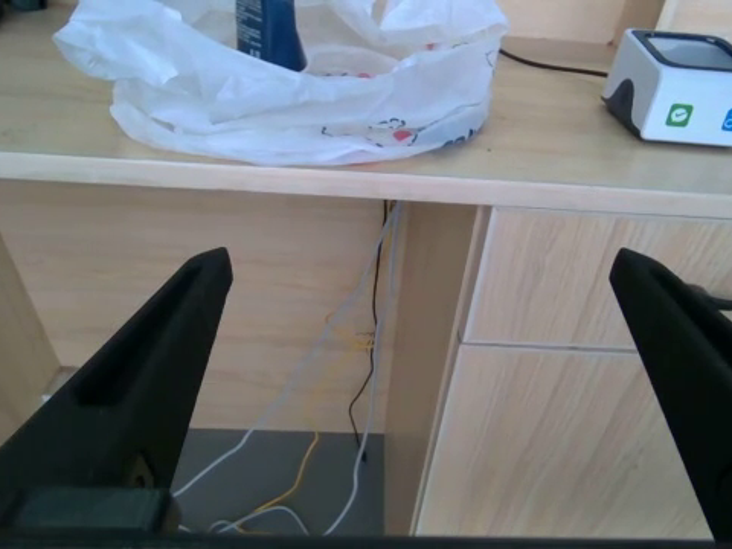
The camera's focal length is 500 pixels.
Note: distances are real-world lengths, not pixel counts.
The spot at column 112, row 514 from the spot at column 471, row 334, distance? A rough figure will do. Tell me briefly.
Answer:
About 38 centimeters apart.
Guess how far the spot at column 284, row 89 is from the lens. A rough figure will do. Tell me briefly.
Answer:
Its depth is about 24 centimeters.
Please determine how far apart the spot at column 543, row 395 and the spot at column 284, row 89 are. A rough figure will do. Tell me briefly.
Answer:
approx 37 centimeters
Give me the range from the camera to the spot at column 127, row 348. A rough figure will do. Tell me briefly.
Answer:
Looks like 9 centimeters.
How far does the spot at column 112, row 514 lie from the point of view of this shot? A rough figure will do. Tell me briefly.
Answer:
Roughly 6 centimeters from the viewpoint.
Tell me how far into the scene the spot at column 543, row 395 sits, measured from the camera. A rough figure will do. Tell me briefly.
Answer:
46 centimeters.
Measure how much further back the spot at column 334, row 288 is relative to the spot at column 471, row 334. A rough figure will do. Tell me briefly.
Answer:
About 52 centimeters.
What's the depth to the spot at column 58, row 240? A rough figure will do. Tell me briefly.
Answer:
Approximately 90 centimeters.
